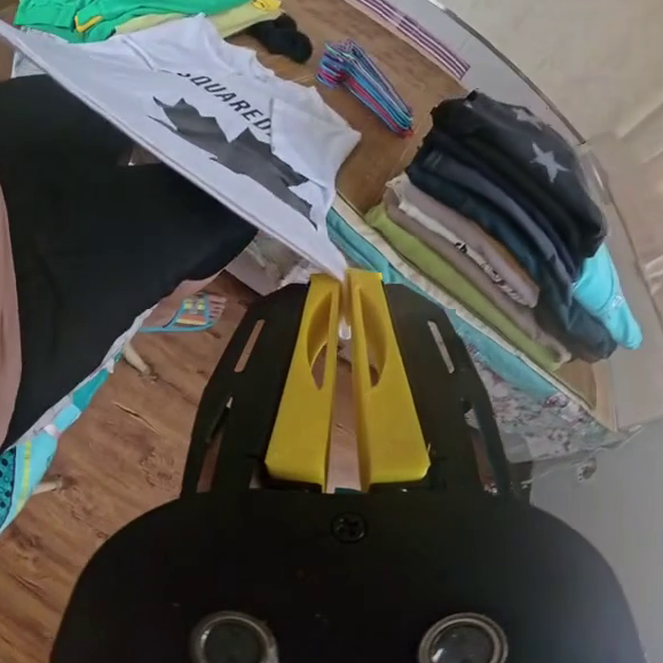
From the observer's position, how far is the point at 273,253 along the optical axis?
39.97 inches

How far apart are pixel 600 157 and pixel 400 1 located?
254.2 centimetres

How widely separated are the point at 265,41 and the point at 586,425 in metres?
2.199

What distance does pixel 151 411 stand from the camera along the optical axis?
44.82 inches

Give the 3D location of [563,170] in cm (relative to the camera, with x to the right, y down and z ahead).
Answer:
(53.8, -35.2, 55.0)

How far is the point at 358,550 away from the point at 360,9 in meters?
3.654

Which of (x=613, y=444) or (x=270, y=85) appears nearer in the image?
(x=270, y=85)

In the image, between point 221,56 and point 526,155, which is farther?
point 221,56

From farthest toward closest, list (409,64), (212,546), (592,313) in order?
(409,64), (592,313), (212,546)

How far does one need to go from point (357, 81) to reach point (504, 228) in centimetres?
93.6

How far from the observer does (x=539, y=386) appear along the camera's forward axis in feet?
3.501

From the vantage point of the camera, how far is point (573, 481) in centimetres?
142.7

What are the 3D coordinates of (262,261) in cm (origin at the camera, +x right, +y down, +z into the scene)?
(-24.6, -24.2, 109.8)

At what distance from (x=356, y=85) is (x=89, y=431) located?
1.741 m

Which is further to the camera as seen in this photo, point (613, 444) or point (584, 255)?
point (613, 444)

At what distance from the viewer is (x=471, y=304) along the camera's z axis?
0.913m

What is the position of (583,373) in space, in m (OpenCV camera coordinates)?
(1.124, 0.235, 1.176)

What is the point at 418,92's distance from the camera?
62.09 inches

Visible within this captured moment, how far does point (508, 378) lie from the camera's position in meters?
1.073

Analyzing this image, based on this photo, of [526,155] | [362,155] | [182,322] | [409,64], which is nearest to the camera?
[526,155]

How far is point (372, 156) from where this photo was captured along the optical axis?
1001 mm

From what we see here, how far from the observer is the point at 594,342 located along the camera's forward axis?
0.792m

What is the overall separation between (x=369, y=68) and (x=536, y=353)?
1305mm
